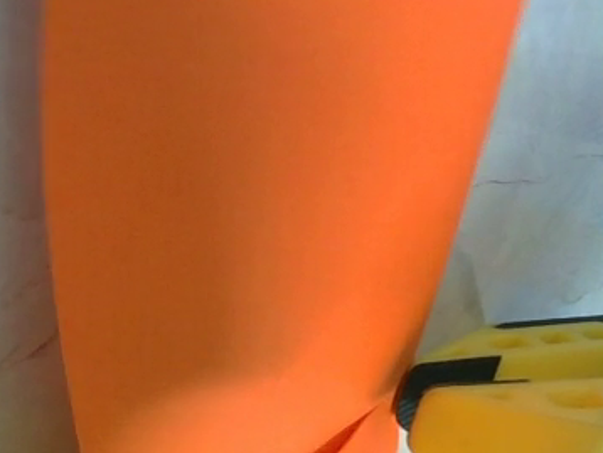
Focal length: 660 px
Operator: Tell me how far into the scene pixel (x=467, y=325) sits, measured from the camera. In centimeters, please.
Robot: 17.4 cm
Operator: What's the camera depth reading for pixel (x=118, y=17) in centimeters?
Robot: 7.2 cm
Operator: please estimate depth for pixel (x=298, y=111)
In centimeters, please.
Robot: 9.7 cm
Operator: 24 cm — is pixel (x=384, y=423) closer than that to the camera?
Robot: yes
